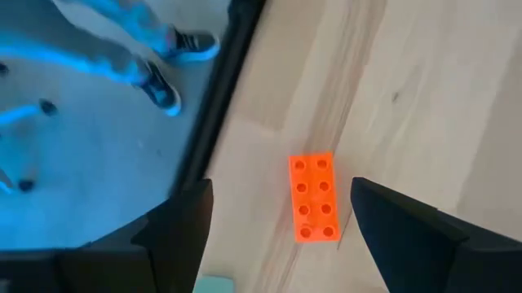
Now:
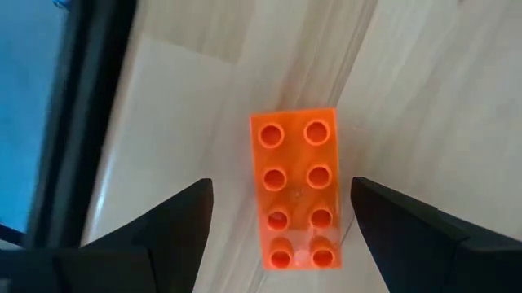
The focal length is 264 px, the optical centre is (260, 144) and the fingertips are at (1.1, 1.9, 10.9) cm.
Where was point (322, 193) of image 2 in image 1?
[326, 195]
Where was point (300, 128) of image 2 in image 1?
[314, 162]
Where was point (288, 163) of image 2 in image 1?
[308, 179]
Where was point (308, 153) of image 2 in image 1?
[318, 174]
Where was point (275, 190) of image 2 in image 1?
[302, 193]
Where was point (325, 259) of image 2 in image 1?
[329, 232]
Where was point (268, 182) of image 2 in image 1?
[298, 189]
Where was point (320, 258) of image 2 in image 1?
[326, 231]
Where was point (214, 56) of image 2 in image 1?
[269, 127]
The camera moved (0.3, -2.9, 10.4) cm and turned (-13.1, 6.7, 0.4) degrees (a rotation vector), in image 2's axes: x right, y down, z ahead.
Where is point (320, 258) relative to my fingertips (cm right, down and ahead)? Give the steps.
In image 1: (326, 231)
Lens distortion: small
Without the rotation = (326, 231) rotated by (13.1, -6.7, -0.4) degrees = (292, 166)
Parallax in y = 166 - 258 = -92 px
Pixels from centre = 166 - 144 = 22 px
Depth = (focal length * move down - pixels from centre * move ahead) / parallax = (264 * (-2.9) - 22 * 10.4) / (-92) = (-765.6 - 228.8) / (-92) = -994.4 / (-92) = 10.8 cm
Right of the camera = (x - centre x) * depth / focal length = (320 - 260) * 10.8 / 264 = 2.5 cm
Down from the camera = (y - centre y) * depth / focal length = (258 - 144) * 10.8 / 264 = 4.7 cm
Offset = (right, down, depth) - fingertips = (2.5, 4.7, 10.8) - (1.1, 1.9, 10.9) = (1.4, 2.8, -0.1) cm
Would the fingertips close on that exact spot? no
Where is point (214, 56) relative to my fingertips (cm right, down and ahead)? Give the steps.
In image 1: (269, 127)
Lens distortion: small, but the shift is too small to rely on once the turn is undone
Depth by eye ~ 11.7 cm
Right of the camera = (x - centre x) * depth / focal length = (214 - 260) * 11.7 / 264 = -2.0 cm
Down from the camera = (y - centre y) * depth / focal length = (56 - 144) * 11.7 / 264 = -3.9 cm
Offset = (right, down, depth) - fingertips = (-2.0, -3.9, 11.7) - (1.1, 1.9, 10.9) = (-3.1, -5.8, 0.8) cm
Would the fingertips close on that exact spot? no
